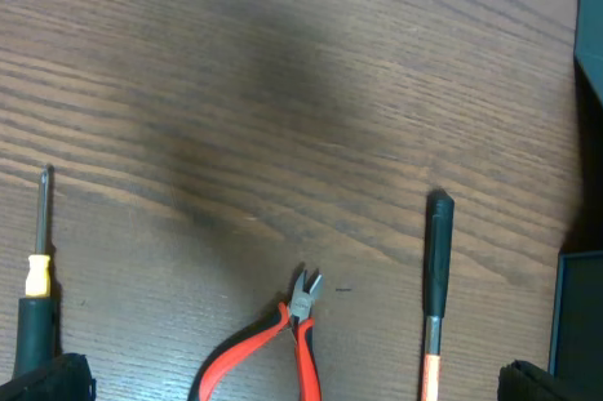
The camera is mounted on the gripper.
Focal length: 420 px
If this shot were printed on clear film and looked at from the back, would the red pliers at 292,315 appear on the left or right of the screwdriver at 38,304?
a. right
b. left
b. left
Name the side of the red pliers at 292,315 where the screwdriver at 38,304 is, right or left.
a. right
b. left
b. left
